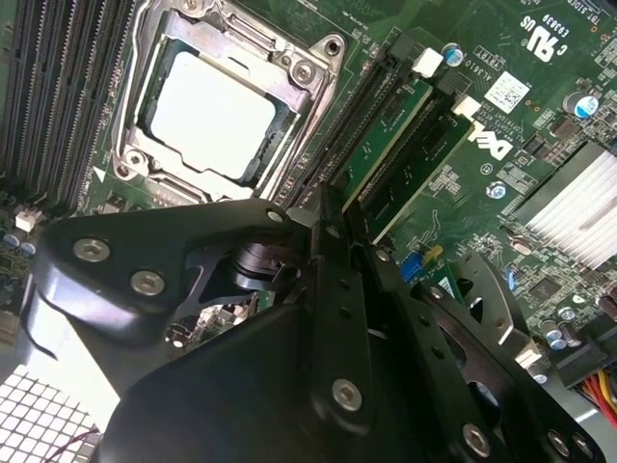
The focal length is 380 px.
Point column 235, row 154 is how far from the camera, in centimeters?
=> 16.2 cm
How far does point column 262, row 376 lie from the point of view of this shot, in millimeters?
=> 69 mm
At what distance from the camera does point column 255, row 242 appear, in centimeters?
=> 11.0 cm
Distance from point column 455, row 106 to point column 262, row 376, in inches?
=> 4.5 in
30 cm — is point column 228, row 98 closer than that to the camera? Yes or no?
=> Yes
